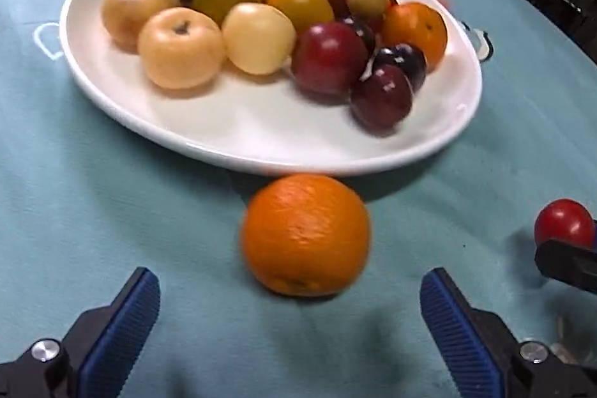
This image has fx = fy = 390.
What depth direction, closer to the camera or farther from it, takes the orange seen at 305,234 to the white plate seen at 264,138? farther
Does the orange seen at 305,234 come in wider than 10 centimetres? no
is the white plate seen at 264,138 down or up from the orange seen at 305,234 in the photo? one word answer up
